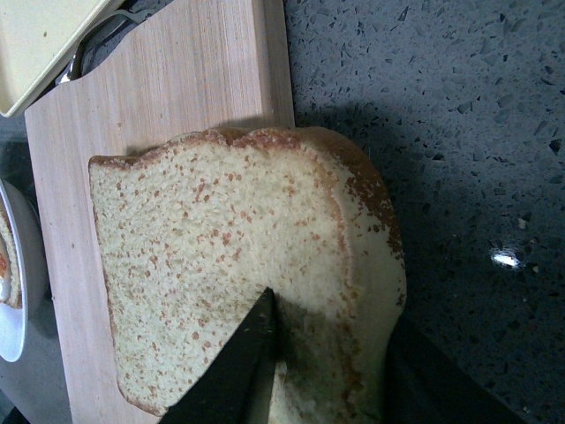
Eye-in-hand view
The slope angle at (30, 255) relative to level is 63°.
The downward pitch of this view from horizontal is 51°.
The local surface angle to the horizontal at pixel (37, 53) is 2°.
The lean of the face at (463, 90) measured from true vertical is 90°.
